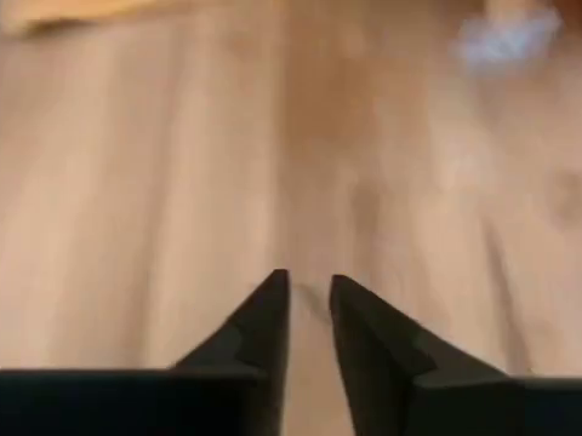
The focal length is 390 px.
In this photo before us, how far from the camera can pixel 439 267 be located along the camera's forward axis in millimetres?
181

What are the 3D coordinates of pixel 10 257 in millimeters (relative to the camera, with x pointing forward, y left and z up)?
(178, 132, -19)

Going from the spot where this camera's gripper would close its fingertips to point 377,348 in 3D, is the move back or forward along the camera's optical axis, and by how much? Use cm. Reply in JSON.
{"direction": "back", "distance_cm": 4.0}

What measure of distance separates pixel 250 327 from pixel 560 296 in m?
0.162

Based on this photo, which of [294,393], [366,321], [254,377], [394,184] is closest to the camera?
[254,377]

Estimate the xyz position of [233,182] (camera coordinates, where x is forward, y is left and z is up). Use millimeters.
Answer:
(193, 29, 18)

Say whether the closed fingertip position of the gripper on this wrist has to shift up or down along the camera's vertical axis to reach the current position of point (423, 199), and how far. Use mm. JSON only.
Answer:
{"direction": "up", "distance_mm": 28}

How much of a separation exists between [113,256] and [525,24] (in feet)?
0.824

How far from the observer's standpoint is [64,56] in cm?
21.8

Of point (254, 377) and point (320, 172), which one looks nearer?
point (254, 377)

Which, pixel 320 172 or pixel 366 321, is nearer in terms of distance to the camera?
pixel 366 321

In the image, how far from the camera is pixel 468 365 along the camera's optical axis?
0.062 meters

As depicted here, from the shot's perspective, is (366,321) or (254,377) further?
(366,321)

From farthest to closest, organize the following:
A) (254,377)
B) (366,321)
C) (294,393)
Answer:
(294,393) → (366,321) → (254,377)

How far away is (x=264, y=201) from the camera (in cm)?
19.0

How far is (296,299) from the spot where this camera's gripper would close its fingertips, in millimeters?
65

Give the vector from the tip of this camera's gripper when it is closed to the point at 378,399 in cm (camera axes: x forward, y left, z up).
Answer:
(-4.0, -1.0, -1.3)

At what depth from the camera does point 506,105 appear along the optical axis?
21.0 cm

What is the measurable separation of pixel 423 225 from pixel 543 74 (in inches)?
4.47

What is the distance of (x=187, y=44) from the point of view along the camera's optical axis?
22.1 cm

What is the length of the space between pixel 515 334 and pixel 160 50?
228mm

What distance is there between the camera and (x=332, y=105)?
21.0 cm

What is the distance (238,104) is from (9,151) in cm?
12.2

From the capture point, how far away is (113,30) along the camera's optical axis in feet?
0.735

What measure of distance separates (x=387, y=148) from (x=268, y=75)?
76 millimetres

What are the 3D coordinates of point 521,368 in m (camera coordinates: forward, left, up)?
(0.163, -0.094, -0.062)

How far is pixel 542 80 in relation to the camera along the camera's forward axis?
8.48 inches
